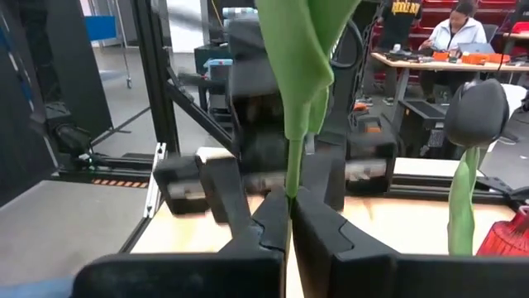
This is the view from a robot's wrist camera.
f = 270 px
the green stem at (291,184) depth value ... 99mm
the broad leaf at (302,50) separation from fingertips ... 57mm
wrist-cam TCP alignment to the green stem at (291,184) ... 1mm to the left; 9mm up
